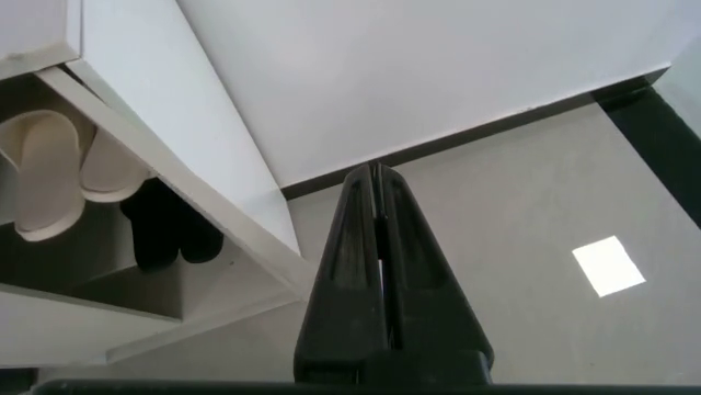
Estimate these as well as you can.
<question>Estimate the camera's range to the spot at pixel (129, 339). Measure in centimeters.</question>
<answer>Somewhere near 80.5cm.</answer>
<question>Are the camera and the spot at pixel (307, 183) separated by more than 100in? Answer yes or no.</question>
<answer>no</answer>
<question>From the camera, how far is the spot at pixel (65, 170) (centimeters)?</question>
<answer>The depth is 43.6cm.</answer>
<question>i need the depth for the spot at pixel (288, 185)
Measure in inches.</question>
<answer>The spot at pixel (288, 185) sits about 40.9in away.</answer>
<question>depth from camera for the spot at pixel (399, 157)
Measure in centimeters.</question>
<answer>Its depth is about 107.5cm.</answer>
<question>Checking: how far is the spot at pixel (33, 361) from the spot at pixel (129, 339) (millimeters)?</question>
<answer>The distance is about 172mm.</answer>
